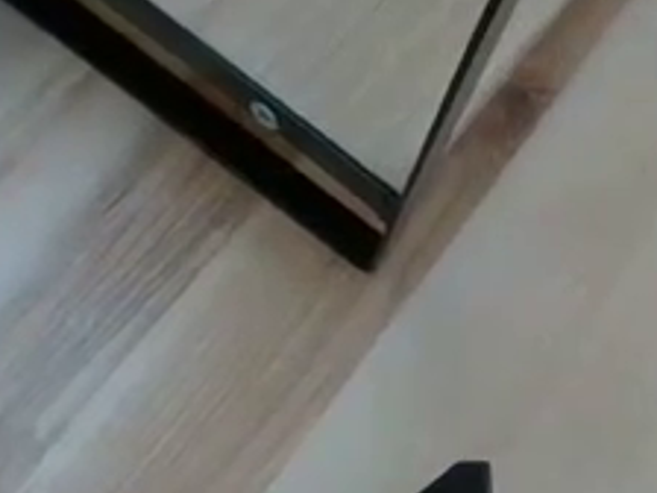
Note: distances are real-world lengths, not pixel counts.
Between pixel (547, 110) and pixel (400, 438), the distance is 10.4 cm.
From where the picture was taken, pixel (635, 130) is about 27.1 cm away.
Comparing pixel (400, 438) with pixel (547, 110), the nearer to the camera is pixel (400, 438).
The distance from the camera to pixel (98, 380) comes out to 22.9 cm.
